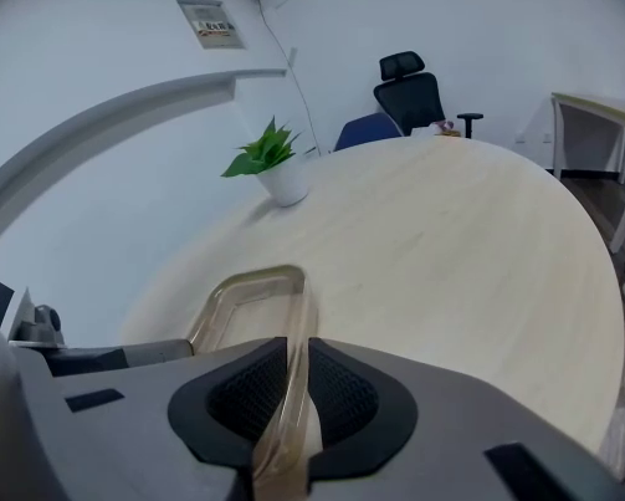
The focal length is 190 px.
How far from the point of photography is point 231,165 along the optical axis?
0.354m

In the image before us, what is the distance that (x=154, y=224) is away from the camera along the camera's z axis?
731 millimetres

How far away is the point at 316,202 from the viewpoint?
14.85 inches

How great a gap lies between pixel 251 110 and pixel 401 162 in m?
1.245

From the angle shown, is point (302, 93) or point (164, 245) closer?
point (164, 245)

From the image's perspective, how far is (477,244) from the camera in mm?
150

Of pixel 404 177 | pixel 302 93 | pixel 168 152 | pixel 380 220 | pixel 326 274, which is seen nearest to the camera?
pixel 326 274

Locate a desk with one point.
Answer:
(604, 113)

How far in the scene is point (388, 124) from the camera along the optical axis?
0.827 m

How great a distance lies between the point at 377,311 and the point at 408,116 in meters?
1.585

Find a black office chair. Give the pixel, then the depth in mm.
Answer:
(404, 81), 1009 mm

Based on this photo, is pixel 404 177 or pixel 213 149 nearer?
pixel 404 177

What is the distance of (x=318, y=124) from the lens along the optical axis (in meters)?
1.526

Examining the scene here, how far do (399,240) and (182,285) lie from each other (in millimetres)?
393

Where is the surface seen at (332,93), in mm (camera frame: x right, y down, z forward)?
(183, -1335, 1315)

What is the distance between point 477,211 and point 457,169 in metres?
0.134

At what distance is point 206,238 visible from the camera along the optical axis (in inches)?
20.46

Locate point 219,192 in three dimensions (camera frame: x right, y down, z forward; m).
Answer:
(-0.555, -0.348, 1.015)

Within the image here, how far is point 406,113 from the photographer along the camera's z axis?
112.9 cm
